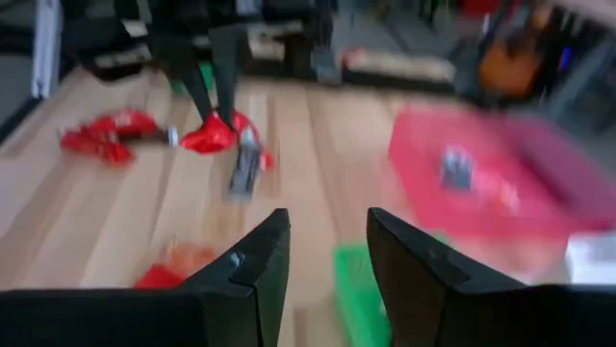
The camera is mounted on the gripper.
depth difference (the surface at (591,130) farther than the surface at (211,232)) (millimeters)	2389
depth difference (the surface at (65,67) farther than the surface at (249,154)) (millimeters)	100
depth difference (the surface at (25,112) farther than the surface at (360,330)) (millimeters)	184
true distance the surface at (578,192) to the surface at (591,130) (millimeters)	3136
the surface at (578,192) depth (from camera) (millimeters)	424
Distance (the surface at (65,67), the surface at (25,112)) (millimeters)	127
